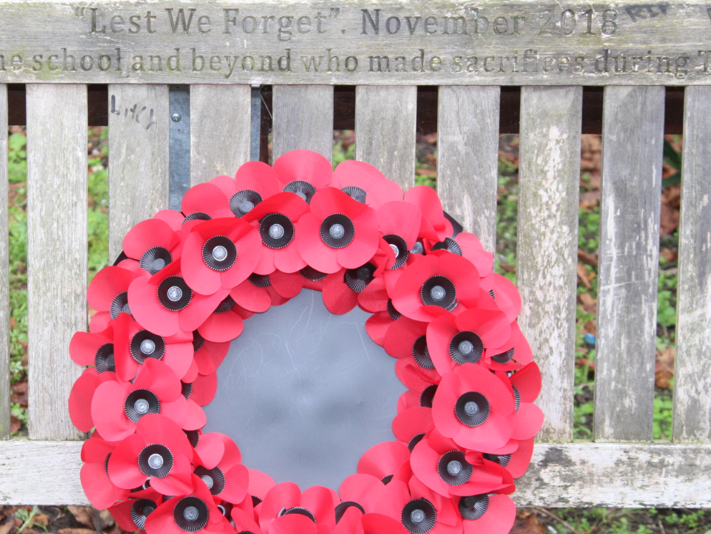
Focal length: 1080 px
The depth at the vertical wooden slat at column 56, row 248 is 1066 mm.
The poppy wreath sits 994 mm from the camera.
The spot at pixel column 353, row 260 and the vertical wooden slat at column 56, row 248 are 306 mm apart.
The direct distance between the poppy wreath at column 197, row 331 and the red paper poppy at column 138, row 401 works out to 85 mm.
The camera's distance to the red paper poppy at column 138, row 401 comes out to 963 mm.
The camera sees the spot at pixel column 252, row 253 at a depth of 970 mm.
The camera's distance to the spot at pixel column 181, row 374 comes out to 974 mm.
In this image, the depth of the spot at pixel column 461, row 403 is roughly 949 mm.
